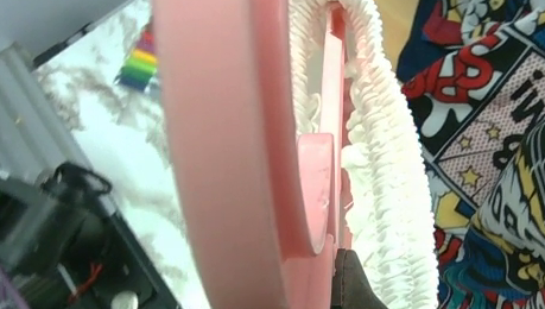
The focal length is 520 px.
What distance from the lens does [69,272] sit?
1.914 ft

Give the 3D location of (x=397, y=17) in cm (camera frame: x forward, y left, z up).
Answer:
(61.8, -15.1, 16.5)

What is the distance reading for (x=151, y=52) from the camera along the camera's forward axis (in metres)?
0.663

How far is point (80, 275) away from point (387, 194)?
49.2 cm

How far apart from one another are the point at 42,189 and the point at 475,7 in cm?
45.4

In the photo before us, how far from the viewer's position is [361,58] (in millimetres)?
190

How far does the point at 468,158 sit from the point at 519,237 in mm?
175

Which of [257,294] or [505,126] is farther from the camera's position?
[505,126]

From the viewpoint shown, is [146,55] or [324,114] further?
[146,55]

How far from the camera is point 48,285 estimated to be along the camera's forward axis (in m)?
0.583

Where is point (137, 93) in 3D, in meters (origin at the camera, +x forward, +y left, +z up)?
(0.667, 0.162, 0.073)

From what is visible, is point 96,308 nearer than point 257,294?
No

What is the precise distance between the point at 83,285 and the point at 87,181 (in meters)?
0.116

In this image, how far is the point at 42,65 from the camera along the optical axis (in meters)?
0.714

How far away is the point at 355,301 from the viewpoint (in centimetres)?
9.8

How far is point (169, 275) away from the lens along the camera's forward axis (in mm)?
575

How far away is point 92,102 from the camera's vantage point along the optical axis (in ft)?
2.222
